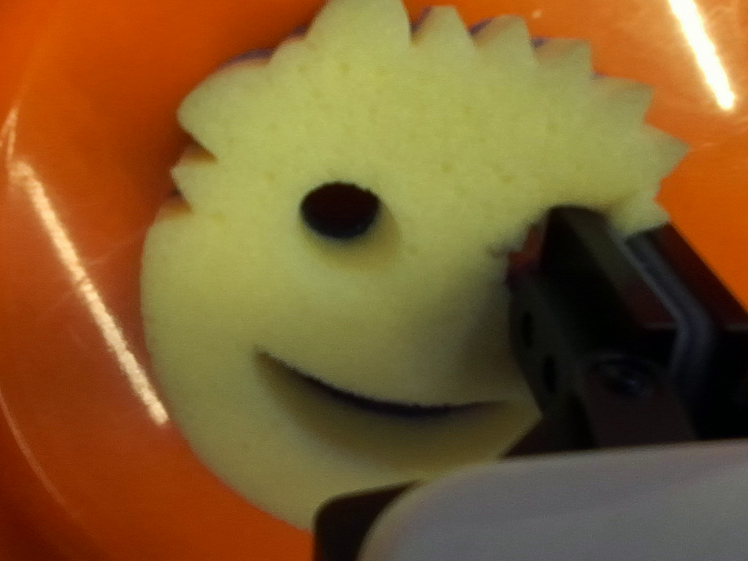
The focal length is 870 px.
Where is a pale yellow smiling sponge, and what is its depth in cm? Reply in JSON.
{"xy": [463, 123], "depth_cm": 14.2}
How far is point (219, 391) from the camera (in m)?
0.166
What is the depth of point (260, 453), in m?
0.170
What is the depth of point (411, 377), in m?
0.161
